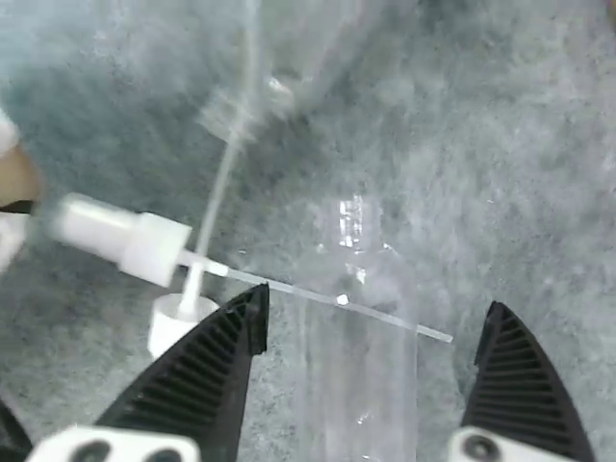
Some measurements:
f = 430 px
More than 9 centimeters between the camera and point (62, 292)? yes
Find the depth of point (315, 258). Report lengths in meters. Estimated at 0.170 meters.
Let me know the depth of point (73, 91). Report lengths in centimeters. I'd say 16.2 centimeters.
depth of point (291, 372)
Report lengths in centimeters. Estimated at 17.4 centimeters.
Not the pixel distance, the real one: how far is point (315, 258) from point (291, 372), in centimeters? My estimate is 4.7 centimeters.
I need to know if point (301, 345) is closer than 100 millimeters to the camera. no
